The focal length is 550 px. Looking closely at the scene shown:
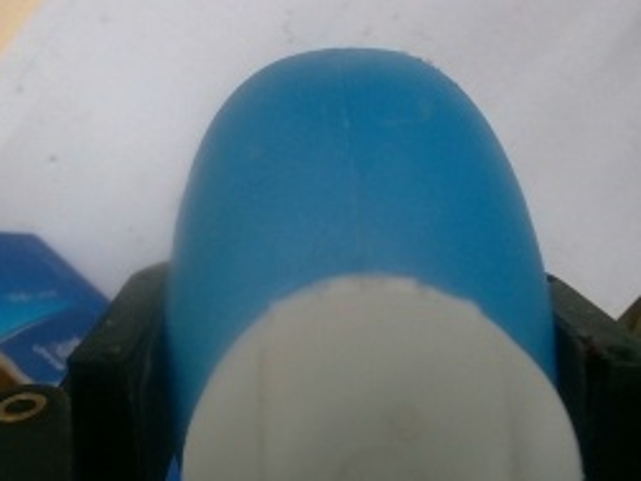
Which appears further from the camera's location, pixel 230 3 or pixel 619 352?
pixel 230 3

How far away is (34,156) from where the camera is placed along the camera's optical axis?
449 millimetres

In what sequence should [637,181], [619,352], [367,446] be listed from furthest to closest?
[637,181]
[619,352]
[367,446]

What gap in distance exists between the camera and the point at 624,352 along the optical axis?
74 millimetres

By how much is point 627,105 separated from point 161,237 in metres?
0.360

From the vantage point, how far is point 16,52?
44.9 centimetres

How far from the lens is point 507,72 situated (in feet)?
1.364

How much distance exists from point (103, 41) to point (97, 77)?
1.13 inches

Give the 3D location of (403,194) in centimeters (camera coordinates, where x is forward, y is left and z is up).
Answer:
(7.2, -1.0, 0.6)

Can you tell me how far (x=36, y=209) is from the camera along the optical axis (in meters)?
0.450

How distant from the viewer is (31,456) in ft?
0.189

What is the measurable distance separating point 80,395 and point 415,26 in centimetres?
40.7

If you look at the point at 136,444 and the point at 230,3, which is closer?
the point at 136,444

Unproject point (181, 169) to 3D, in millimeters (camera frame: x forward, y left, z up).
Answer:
(437, 111, 57)

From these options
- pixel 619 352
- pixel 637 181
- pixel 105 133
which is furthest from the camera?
pixel 105 133

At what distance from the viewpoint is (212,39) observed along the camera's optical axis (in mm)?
434

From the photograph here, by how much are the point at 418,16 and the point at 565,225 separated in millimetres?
188

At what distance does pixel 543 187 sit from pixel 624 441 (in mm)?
369

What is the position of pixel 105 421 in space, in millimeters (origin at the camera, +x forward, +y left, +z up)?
(69, 28, -24)

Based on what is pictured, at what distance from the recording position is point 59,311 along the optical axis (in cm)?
36.8

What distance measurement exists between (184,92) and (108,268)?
15.5cm

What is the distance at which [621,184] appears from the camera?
16.17 inches

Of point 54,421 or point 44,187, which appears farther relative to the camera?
point 44,187
